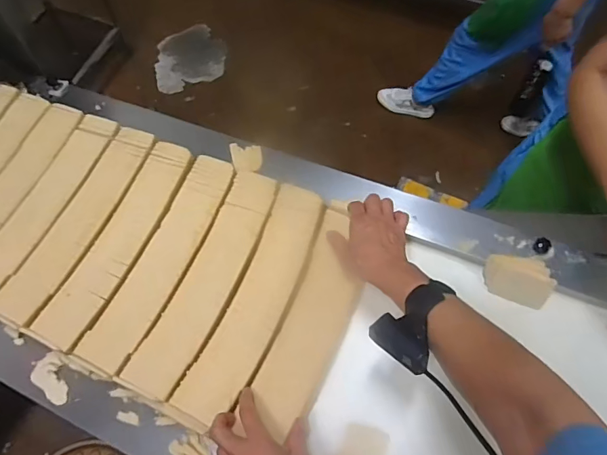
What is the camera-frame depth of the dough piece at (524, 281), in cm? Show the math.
Edge pixels: (483, 266), (554, 290)
True span across the line of sight ≈ 11.0 cm
Apparent span = √((554 - 483)² + (290 - 266)²) = 75 px
Focal length ≈ 430 px
Depth = focal length · true span / apparent span = 430 · 11.0 / 75 = 63.1 cm
